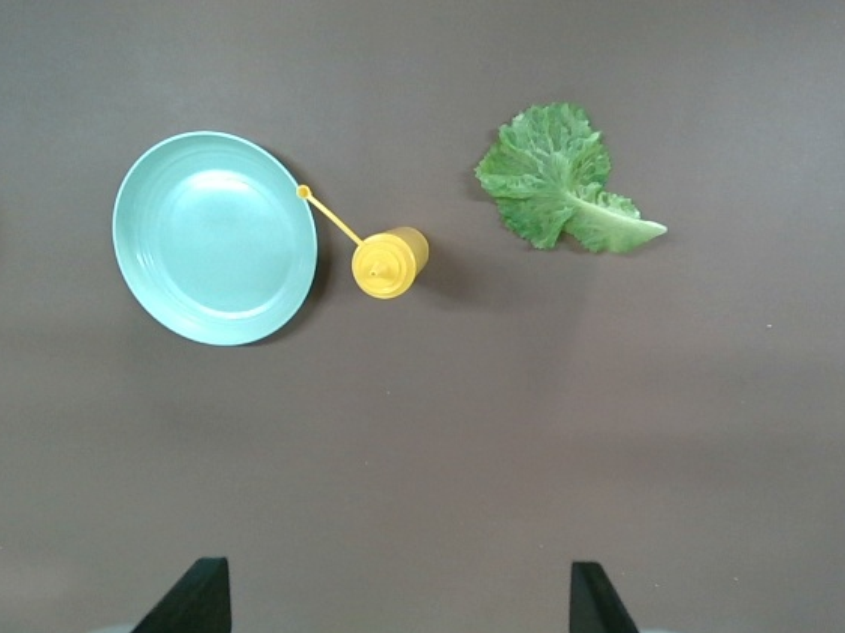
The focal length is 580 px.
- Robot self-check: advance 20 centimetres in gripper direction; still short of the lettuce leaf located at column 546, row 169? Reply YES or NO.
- YES.
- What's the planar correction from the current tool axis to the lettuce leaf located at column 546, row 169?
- Right 10.6 centimetres / up 19.1 centimetres.
